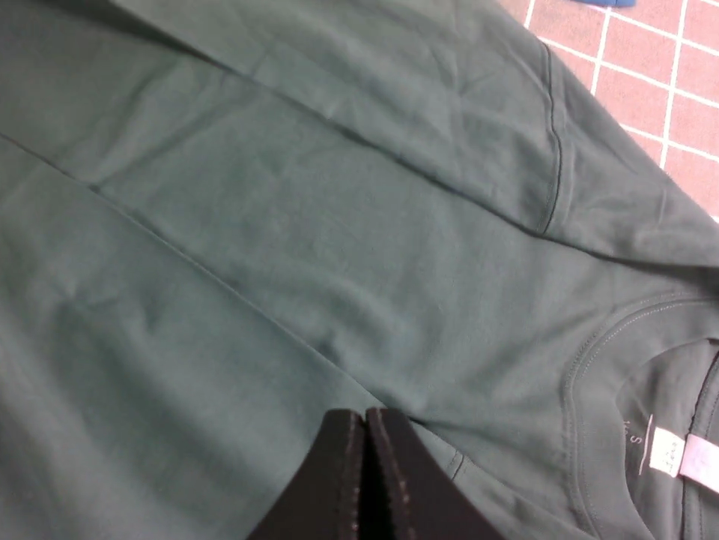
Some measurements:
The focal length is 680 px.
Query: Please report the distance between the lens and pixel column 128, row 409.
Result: 30.5 cm
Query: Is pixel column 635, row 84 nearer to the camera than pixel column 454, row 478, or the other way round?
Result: Pixel column 454, row 478
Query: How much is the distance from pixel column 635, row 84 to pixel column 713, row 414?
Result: 20.0 cm
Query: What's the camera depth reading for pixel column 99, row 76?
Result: 35.6 cm
